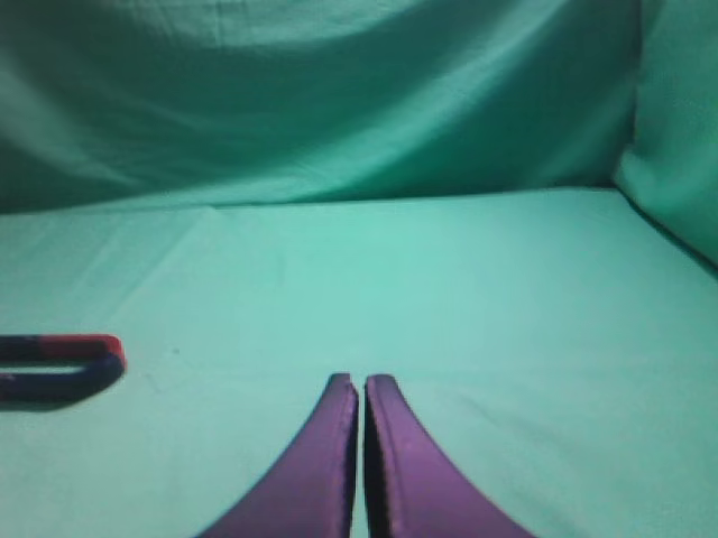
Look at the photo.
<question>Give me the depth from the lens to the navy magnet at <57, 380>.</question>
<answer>395 mm from the camera.</answer>
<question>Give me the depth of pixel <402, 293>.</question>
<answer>517 mm from the camera.</answer>
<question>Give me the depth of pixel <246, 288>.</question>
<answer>547 mm from the camera.</answer>
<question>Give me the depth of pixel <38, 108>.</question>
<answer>730 mm from the camera.</answer>
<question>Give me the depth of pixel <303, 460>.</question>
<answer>80 mm from the camera.</answer>
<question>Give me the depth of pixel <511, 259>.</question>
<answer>558 mm from the camera.</answer>
